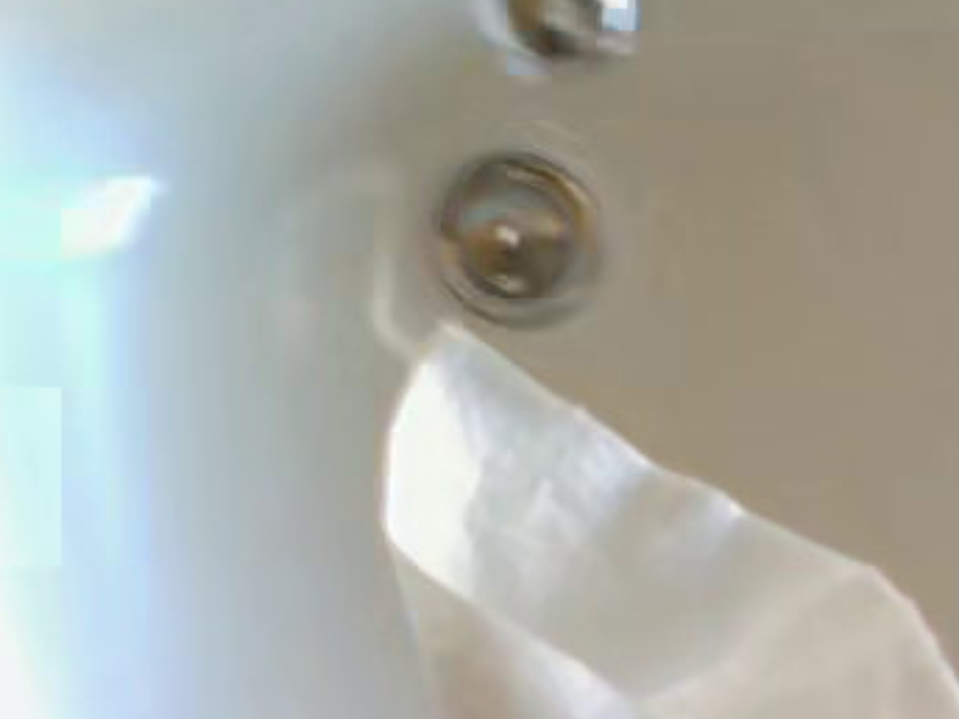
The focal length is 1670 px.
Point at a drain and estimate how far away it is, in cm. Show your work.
Position in the image: (514, 218)
Opposite edges: (519, 154), (519, 324)
Size in pixels = 324 - 154 = 170 px
Physical size: about 5.3 cm
Depth = focal length * physical size / size in pixels = 1670 * 5.3 / 170 = 52.1 cm
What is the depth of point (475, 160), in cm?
52.0
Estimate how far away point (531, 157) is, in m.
0.52
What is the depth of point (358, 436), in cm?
51.1
